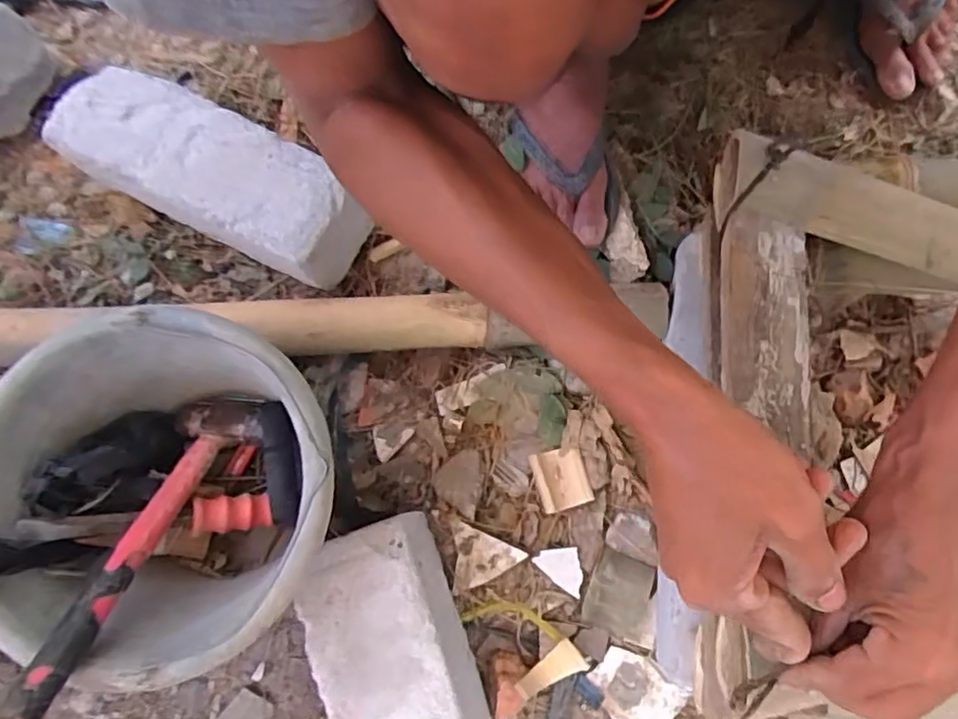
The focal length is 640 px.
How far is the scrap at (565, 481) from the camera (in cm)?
60.9
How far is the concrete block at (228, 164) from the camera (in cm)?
60.1
